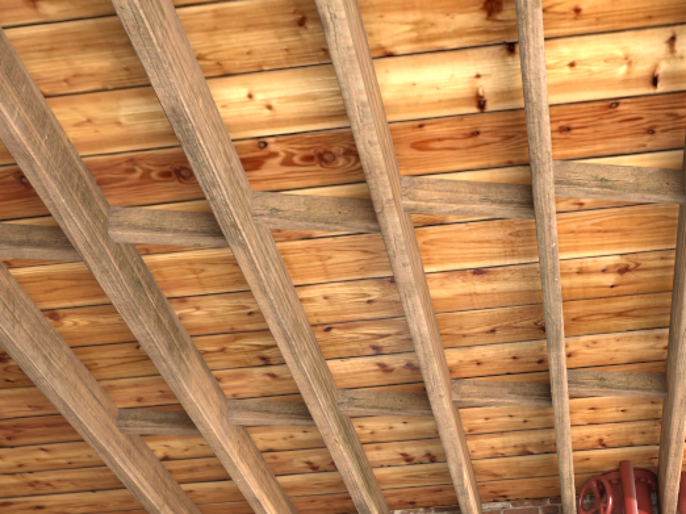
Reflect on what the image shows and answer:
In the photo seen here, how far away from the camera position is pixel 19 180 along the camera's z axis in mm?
4694

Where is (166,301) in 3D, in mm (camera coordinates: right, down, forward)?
(-788, 207, 5321)

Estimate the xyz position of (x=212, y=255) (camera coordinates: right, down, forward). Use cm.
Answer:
(-55, 0, 506)

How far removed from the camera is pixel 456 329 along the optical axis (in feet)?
18.0

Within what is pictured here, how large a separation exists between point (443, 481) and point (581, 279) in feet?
7.21

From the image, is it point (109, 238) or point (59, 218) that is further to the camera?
point (109, 238)

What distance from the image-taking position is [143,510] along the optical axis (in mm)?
7269

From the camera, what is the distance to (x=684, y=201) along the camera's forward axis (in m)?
4.50

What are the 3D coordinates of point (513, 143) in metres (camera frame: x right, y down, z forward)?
(0.64, -0.42, 4.44)

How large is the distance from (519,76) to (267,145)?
0.98 meters

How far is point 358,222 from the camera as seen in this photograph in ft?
15.3

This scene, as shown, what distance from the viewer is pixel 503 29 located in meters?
3.99

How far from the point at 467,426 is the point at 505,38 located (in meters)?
2.82

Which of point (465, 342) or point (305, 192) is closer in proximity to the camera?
point (305, 192)

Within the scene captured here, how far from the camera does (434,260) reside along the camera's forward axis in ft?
16.6

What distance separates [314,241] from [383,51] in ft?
3.63

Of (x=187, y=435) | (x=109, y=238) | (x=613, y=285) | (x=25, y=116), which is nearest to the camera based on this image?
(x=25, y=116)

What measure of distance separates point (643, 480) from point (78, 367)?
129 inches

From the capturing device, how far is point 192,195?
474 centimetres

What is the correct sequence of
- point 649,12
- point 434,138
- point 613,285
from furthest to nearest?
point 613,285 → point 434,138 → point 649,12

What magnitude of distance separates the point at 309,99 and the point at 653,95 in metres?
1.24

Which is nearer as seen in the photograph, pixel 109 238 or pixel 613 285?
pixel 109 238

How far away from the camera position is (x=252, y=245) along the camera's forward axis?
15.1 ft
